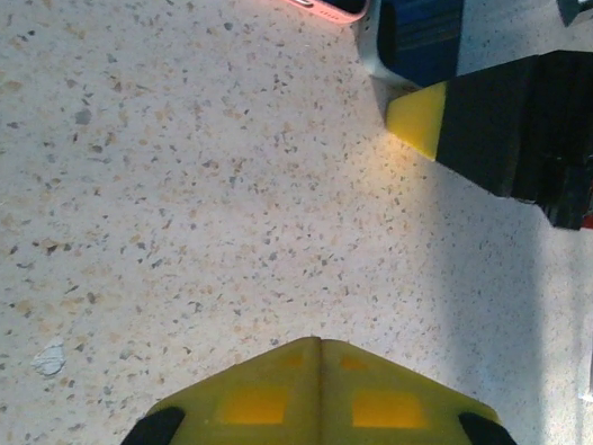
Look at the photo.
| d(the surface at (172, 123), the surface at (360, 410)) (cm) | 11 |
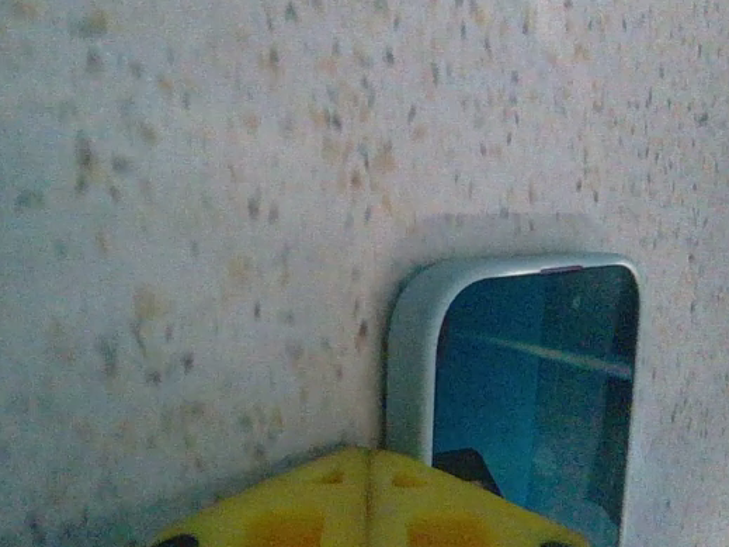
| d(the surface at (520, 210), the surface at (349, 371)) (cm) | 5 |
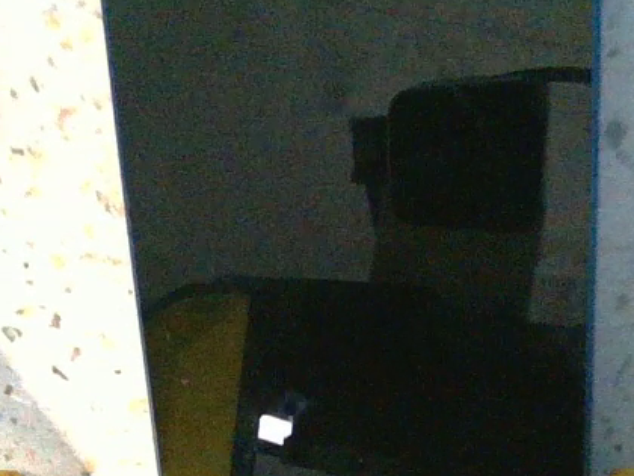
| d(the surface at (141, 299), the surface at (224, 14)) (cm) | 5 |
